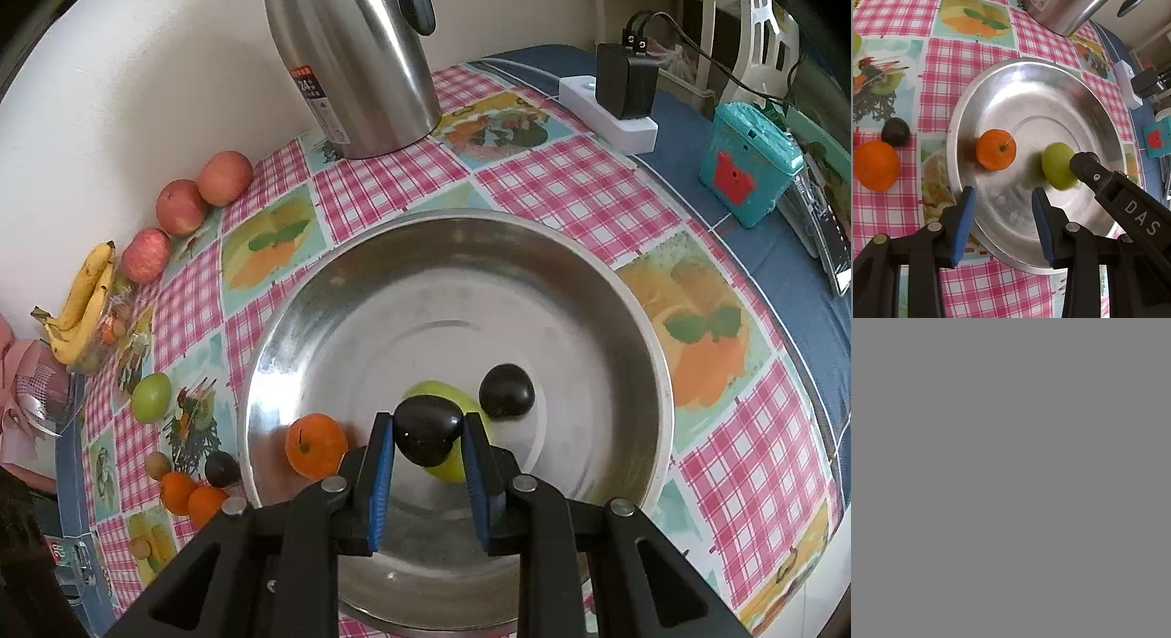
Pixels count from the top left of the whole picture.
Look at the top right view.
How wide is the orange @ (996,150) where the fingers would close on it (centimetres)? 3.6 centimeters.
The green apple @ (1056,165) is how far from the camera (centimetres)? 18.0 centimeters.
